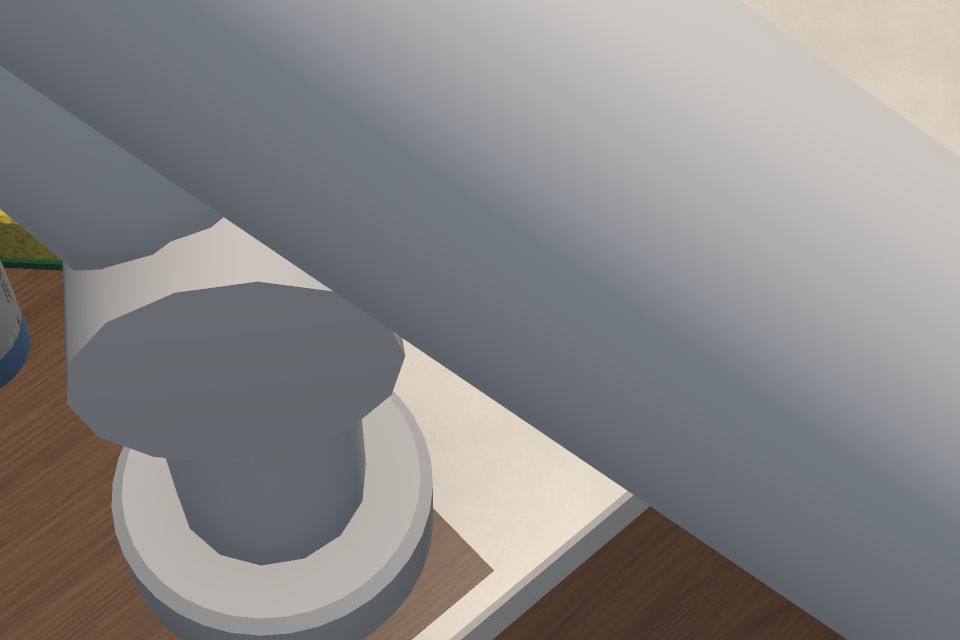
Prompt: If I'm looking through this camera, how far away is the point at <75, 256>?
A: 34.1 cm
B: 4.9 cm
C: 9.4 cm
D: 17.9 cm
Response: A: 34.1 cm

Prompt: Am I right that the point at <626, 471> is closer to the camera than the point at <148, 498>, or not?
A: No
B: Yes
Response: B: Yes

Prompt: how far between the point at <626, 471> and the point at <75, 256>
A: 18.5 cm
B: 57.3 cm
C: 32.5 cm
Response: A: 18.5 cm

Prompt: Which of these is closer to the viewer: the point at <164, 405> or the point at <457, 92>?
A: the point at <164, 405>
B: the point at <457, 92>
Response: B: the point at <457, 92>

Prompt: What's the straight distance from the point at <755, 145> over to the point at <148, 498>?
A: 35.4 cm
B: 61.1 cm
C: 20.5 cm
D: 11.8 cm
Response: A: 35.4 cm

Prompt: Hey, which is nearer the camera, the point at <755, 145> or the point at <159, 449>?
A: the point at <755, 145>
B: the point at <159, 449>
Response: A: the point at <755, 145>

